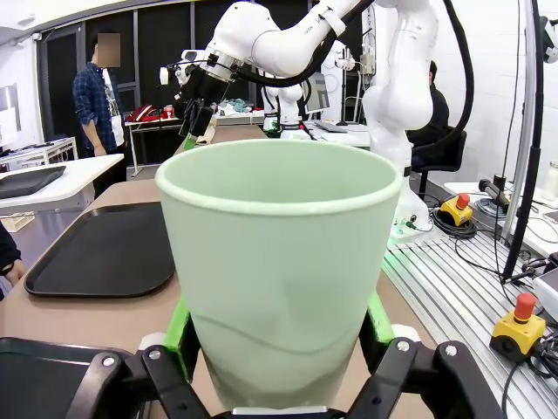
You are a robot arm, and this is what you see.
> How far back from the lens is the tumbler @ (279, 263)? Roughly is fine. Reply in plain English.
7 cm.
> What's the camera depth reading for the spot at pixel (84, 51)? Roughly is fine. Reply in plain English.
373 cm or so.
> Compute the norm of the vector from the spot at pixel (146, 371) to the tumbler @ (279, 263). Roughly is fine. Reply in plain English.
approx 6 cm
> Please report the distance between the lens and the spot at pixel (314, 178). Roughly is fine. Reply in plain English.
Roughly 14 cm from the viewpoint.
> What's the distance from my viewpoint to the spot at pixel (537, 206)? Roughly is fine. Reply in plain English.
About 90 cm.
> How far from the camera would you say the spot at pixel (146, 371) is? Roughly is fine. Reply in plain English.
9 cm or so.
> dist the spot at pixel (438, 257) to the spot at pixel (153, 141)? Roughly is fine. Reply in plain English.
Best guess: 430 cm.
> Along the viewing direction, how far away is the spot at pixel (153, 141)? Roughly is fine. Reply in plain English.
About 423 cm.
